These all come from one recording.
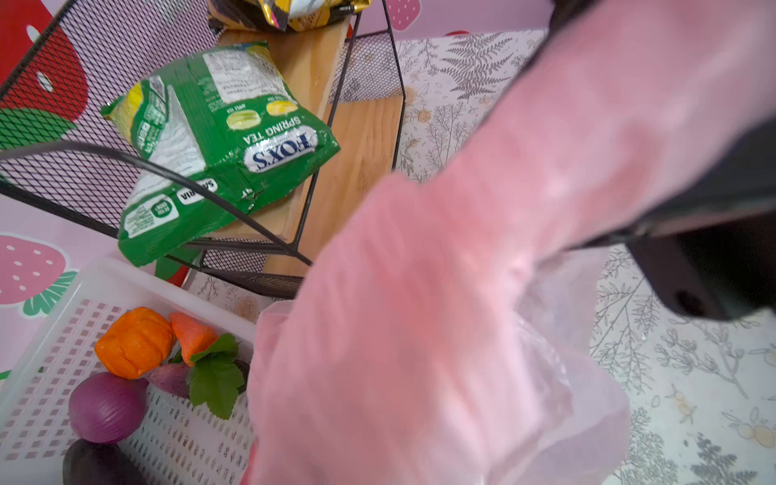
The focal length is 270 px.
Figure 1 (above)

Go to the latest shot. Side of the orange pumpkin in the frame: left.
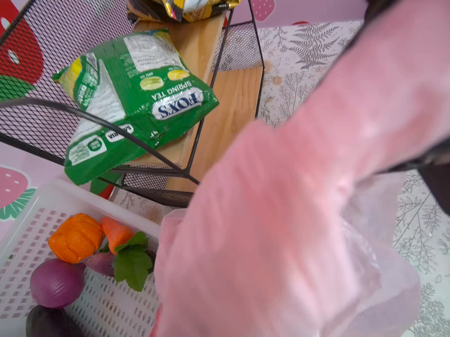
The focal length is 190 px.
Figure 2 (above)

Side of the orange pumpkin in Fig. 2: left.
